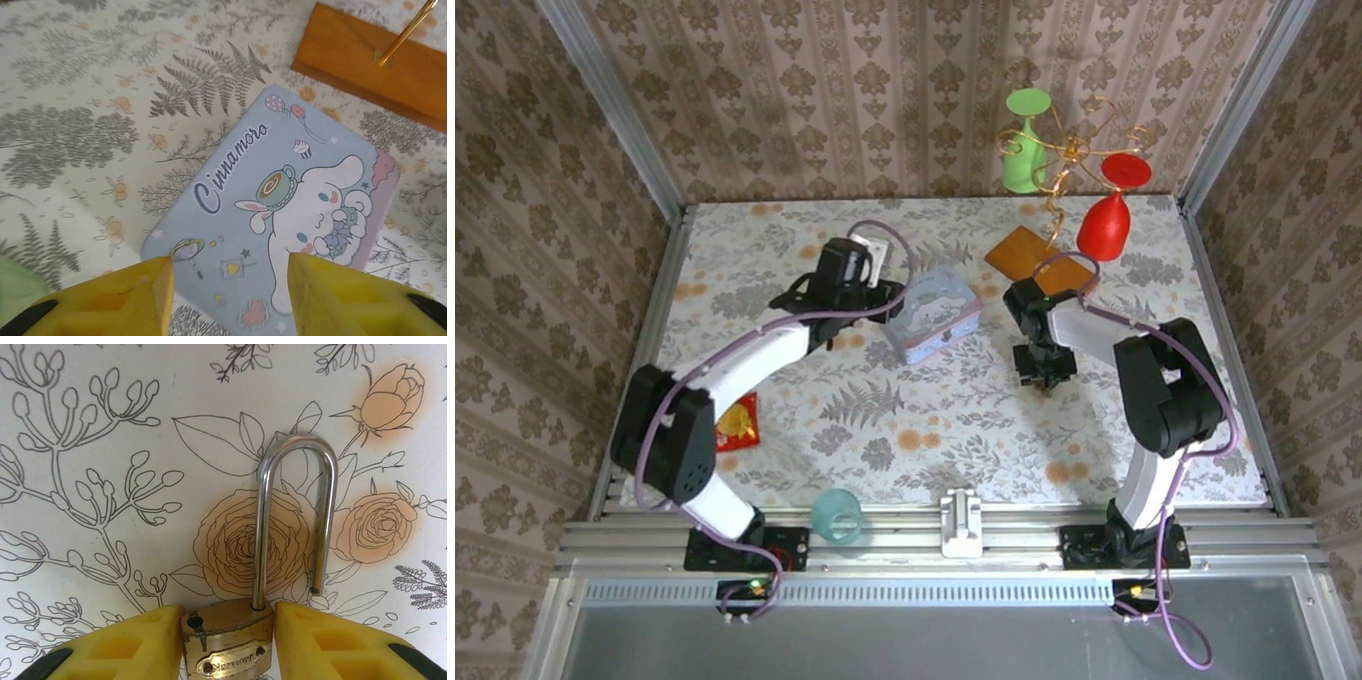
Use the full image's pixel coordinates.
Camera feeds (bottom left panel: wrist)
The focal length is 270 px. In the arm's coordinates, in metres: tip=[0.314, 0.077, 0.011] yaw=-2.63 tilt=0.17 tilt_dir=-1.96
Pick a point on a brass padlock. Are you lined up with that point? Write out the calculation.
Brass padlock: at (226, 641)
Going straight down, the gripper lands at: (229, 616)
Error right in the image ≈ -0.003 m
Error up in the image ≈ 0.001 m
Image right, in the arm's axes = (cos(yaw), sin(yaw)) = (cos(-2.63), sin(-2.63)) = (-0.872, -0.490)
Image up, in the arm's axes = (-sin(yaw), cos(yaw)) = (0.490, -0.872)
Move = error right · image right + error up · image up = -0.003 · (-0.872, -0.490) + 0.001 · (0.490, -0.872) = (0.003, 0.001) m
New position = tip + move = (0.314, 0.077) + (0.003, 0.001) = (0.317, 0.078) m
Distance to move = √(0.003² + 0.001²) = 0.003 m
Lined up (within 0.02 m)? 0.003 < 0.02, so yes
